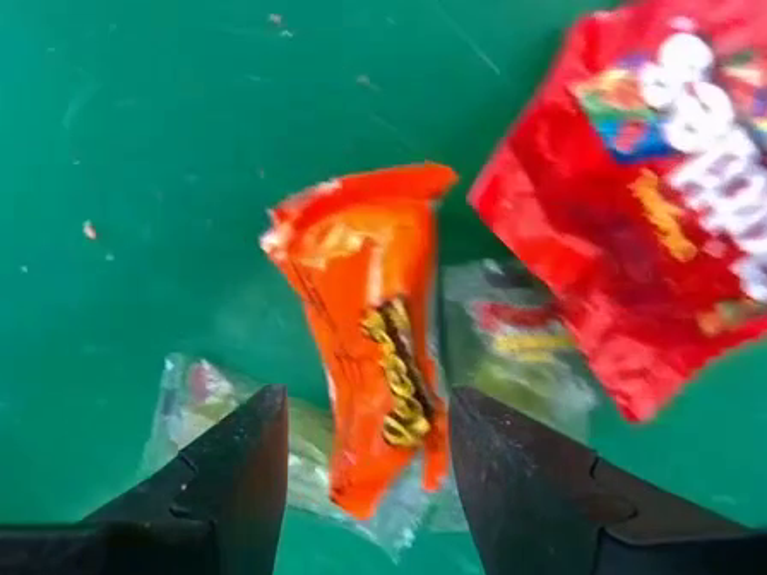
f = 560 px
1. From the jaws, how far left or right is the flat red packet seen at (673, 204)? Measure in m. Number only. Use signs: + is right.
+0.053
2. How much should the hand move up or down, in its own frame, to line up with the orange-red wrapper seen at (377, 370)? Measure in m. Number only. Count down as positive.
-0.007
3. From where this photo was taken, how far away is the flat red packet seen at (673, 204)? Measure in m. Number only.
0.099
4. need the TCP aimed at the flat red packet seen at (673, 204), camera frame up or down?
up
